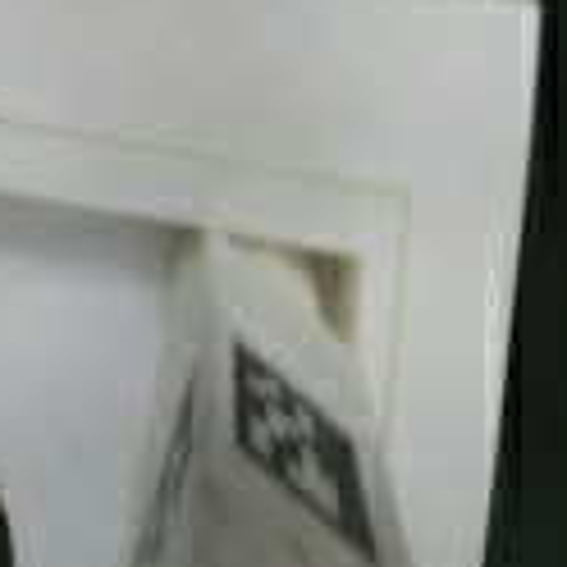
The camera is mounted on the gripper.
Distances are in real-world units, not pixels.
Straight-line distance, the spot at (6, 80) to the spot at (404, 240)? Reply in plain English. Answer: Around 6.9 cm.
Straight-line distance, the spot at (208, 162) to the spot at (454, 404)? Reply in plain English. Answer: Around 5.2 cm.
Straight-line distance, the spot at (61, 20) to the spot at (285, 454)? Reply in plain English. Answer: Around 5.7 cm.
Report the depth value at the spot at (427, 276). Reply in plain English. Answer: Maybe 13.0 cm.
